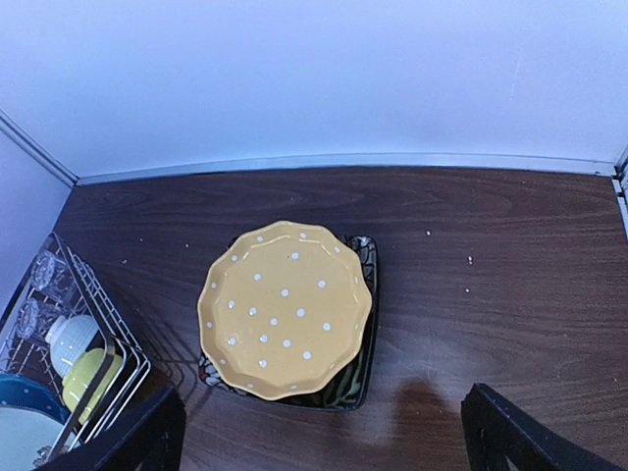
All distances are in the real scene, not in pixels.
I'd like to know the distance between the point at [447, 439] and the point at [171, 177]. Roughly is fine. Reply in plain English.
The distance is about 58 cm.

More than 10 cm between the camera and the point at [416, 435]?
yep

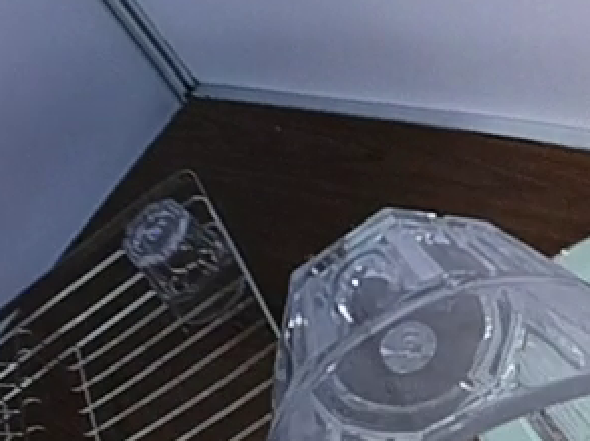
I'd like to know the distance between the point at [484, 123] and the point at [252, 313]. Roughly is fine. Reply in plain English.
The distance is about 28 cm.

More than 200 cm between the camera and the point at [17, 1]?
nope

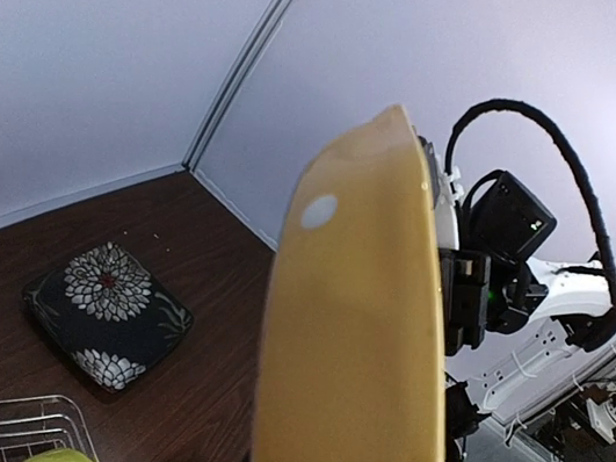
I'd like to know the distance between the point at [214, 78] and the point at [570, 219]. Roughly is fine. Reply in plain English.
The distance is about 78 cm.

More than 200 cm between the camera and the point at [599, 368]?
nope

